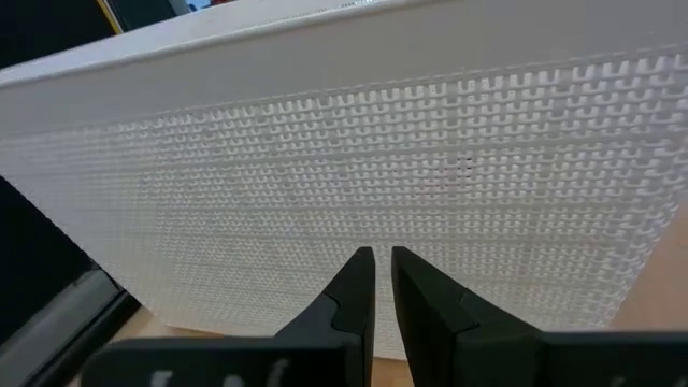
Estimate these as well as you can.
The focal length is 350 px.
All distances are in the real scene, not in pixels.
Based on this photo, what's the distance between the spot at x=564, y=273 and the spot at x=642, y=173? 5.6 cm
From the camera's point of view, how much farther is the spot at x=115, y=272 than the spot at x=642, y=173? 15.2 cm
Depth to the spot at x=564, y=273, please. 15.3 cm
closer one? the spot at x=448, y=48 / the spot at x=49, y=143 the spot at x=448, y=48
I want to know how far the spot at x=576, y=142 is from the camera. 11.4 cm
